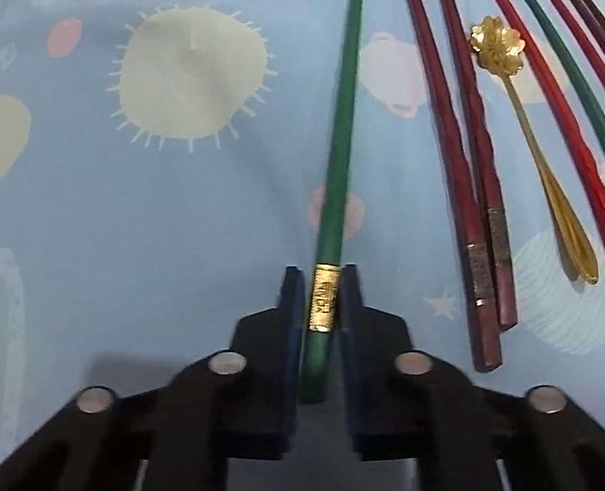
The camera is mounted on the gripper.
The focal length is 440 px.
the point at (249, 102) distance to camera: 6 in
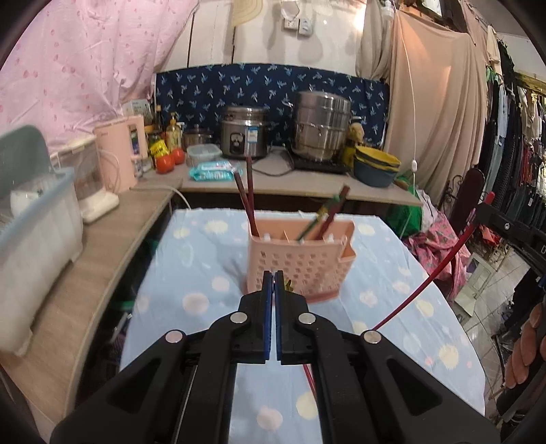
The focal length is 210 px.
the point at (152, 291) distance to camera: 13 in
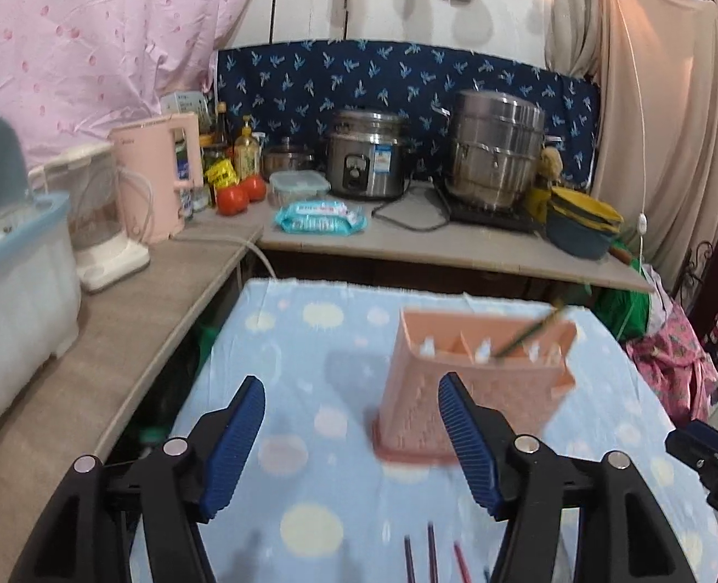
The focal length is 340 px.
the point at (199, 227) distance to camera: 26 in
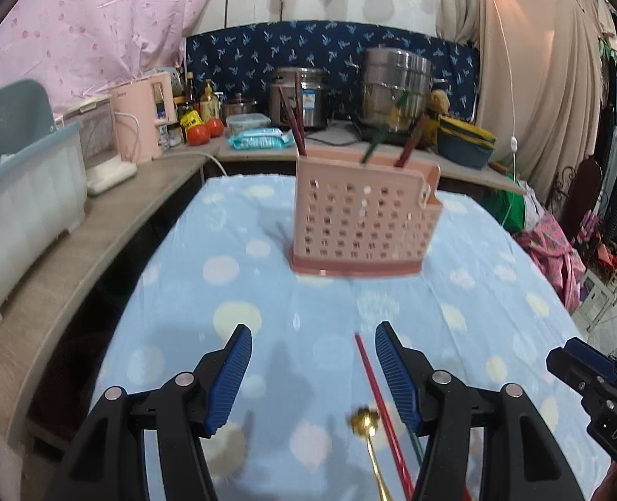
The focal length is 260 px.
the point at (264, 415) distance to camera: 7 in
